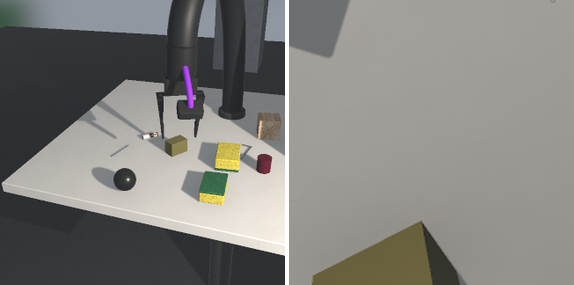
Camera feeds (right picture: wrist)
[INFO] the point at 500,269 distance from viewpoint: 10.3 inches
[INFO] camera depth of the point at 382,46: 8.1 inches
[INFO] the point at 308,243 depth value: 9.5 inches
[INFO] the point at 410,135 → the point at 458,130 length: 0.8 inches
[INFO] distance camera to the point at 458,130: 8.9 inches
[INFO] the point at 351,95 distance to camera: 8.4 inches
